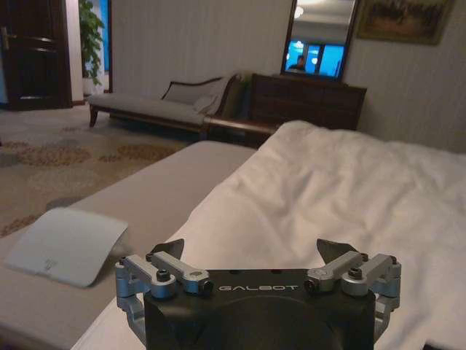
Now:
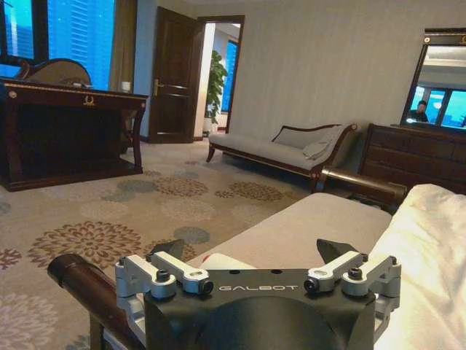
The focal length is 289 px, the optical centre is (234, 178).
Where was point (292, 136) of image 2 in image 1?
[181, 92]
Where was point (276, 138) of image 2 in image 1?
[165, 96]
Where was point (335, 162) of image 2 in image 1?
[224, 114]
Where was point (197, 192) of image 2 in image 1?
[77, 159]
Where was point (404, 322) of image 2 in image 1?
[225, 228]
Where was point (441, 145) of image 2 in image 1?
[314, 91]
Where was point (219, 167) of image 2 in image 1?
[105, 131]
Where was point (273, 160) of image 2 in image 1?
[163, 117]
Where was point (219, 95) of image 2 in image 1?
[97, 51]
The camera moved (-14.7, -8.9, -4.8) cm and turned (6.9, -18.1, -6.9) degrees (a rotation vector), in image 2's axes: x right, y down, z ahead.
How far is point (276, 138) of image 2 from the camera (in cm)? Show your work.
Same point in image 1: (165, 96)
Lens distortion: small
Corrected for the turn = (165, 96) rotated by (-6.9, 18.1, 6.9) degrees = (266, 132)
Parallax in x = 266 - 276 = -10 px
Pixels from centre = 266 - 234 = 32 px
Depth = (focal length * move right - pixels from centre * move ahead) / parallax = (289 * (-14.7) - 32 * (-4.8)) / (-10) = (-4248.3 - (-153.6)) / (-10) = -4094.7 / (-10) = 409.5 cm
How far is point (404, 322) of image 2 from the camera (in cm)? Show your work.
Same point in image 1: (225, 228)
Lens distortion: small
Corrected for the turn = (225, 228) rotated by (-6.9, 18.1, 6.9) degrees = (311, 272)
Parallax in x = 311 - 404 = -93 px
Pixels from centre = 311 - 234 = 77 px
Depth = (focal length * move right - pixels from centre * move ahead) / parallax = (289 * (-14.7) - 77 * (-4.8)) / (-93) = (-4248.3 - (-369.6)) / (-93) = -3878.7 / (-93) = 41.7 cm
